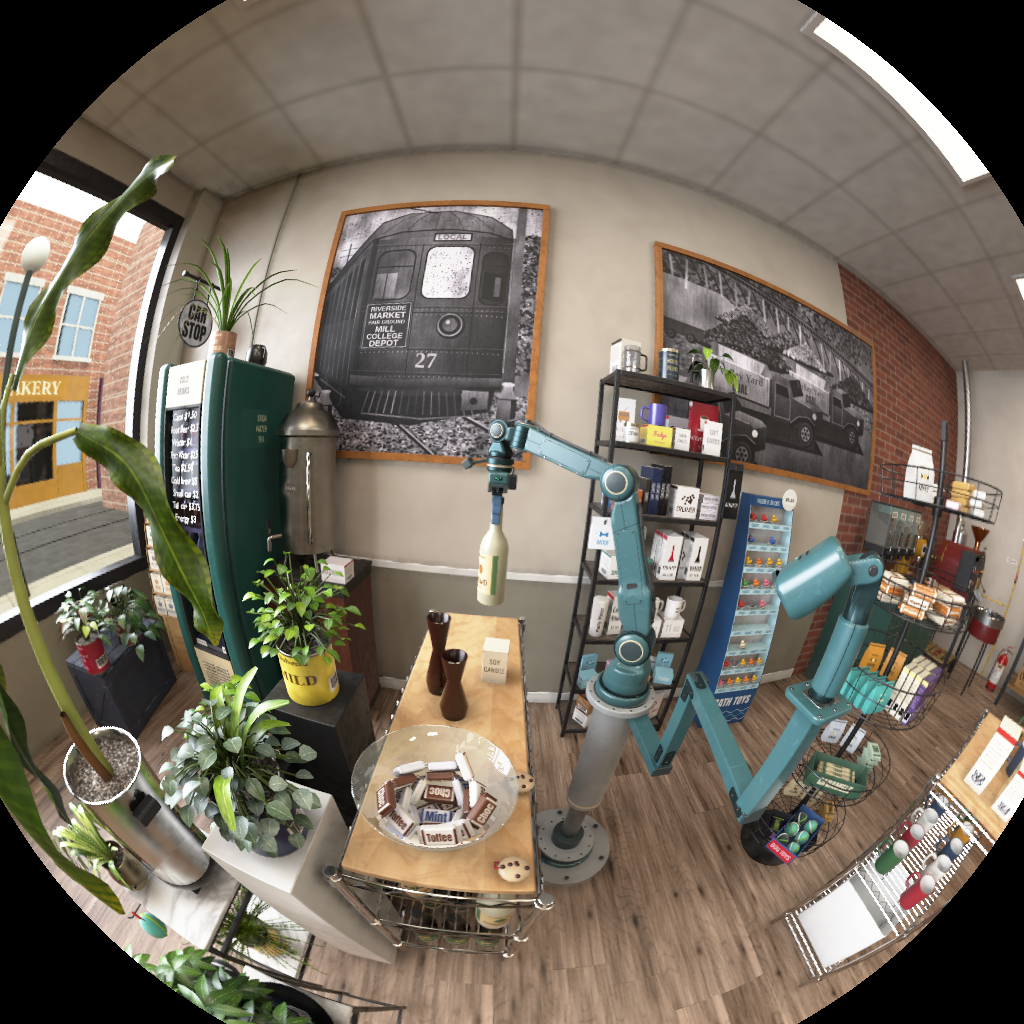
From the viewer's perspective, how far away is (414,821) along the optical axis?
337 millimetres

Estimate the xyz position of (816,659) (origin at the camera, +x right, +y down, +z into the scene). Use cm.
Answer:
(238.9, 115.7, 186.8)

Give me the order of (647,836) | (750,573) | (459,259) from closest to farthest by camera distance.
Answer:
(647,836) → (459,259) → (750,573)

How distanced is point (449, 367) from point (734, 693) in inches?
92.06

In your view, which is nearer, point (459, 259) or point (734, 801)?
point (734, 801)

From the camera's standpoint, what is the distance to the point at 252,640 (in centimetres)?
48.8

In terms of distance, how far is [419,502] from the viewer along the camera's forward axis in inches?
66.24

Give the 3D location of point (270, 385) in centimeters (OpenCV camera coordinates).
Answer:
(-112.7, -59.0, 130.8)

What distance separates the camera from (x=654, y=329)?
1.530 m

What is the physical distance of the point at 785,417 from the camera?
1.599 metres

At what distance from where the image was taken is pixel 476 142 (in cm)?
122.2

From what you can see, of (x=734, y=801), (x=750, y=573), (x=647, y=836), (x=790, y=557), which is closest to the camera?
(x=734, y=801)

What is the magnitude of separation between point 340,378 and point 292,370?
0.328 meters

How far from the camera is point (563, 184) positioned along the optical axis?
1350 millimetres

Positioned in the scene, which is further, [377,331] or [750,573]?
[750,573]

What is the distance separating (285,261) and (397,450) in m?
1.421

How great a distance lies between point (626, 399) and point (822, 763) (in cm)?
170.2

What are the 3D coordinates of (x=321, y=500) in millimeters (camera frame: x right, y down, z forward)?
(-845, -51, 1413)

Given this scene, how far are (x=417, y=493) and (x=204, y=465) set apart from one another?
1004 mm

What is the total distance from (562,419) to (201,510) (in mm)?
1662

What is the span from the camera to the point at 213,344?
3.379ft

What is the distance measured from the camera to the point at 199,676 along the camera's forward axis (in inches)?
47.26

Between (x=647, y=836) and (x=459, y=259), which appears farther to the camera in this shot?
(x=459, y=259)
